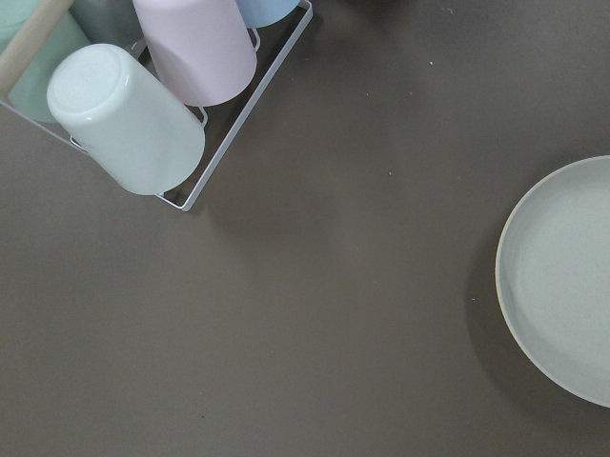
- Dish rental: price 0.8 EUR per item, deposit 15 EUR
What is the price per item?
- 0.8 EUR
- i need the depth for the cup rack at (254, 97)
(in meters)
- 0.42m.
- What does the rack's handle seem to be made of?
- Wood
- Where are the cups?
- The cups are on the rack.
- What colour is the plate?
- White
